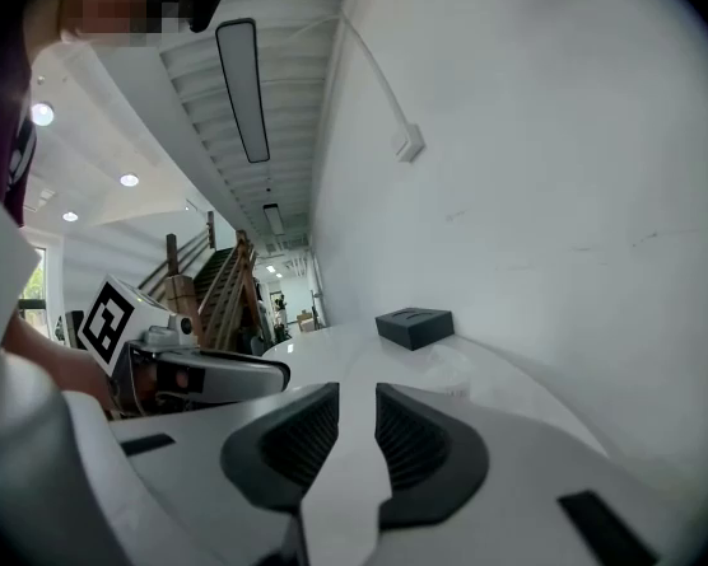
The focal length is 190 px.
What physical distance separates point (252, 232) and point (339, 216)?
291.8 centimetres

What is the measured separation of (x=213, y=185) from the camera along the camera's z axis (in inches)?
72.10

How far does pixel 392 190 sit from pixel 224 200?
2.549m

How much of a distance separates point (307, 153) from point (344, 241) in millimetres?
1429

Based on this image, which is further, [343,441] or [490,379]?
[490,379]

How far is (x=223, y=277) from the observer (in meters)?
2.119

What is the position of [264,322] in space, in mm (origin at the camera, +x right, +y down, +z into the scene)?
(-1595, 695, 3196)

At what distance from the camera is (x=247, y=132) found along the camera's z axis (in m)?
1.159

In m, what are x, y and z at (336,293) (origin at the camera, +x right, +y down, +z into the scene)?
(-0.199, 0.118, 2.209)

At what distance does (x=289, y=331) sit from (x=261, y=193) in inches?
111.59

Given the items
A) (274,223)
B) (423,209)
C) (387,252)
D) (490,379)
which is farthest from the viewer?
(274,223)

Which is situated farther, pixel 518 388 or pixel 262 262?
pixel 262 262

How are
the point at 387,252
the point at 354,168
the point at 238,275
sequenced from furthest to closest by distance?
the point at 238,275 > the point at 354,168 > the point at 387,252

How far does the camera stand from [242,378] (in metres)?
0.113

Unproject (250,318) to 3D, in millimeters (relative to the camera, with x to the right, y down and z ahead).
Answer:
(-1692, 573, 2885)

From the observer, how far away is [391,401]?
8.3cm

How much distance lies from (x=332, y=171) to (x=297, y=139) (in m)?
0.885

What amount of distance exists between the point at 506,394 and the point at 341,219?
4.666 ft

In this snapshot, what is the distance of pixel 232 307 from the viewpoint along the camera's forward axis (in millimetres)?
2176

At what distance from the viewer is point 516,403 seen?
0.189m

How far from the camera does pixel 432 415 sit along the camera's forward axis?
6.4 cm

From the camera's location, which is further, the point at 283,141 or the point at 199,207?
the point at 199,207

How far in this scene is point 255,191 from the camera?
2.507 m
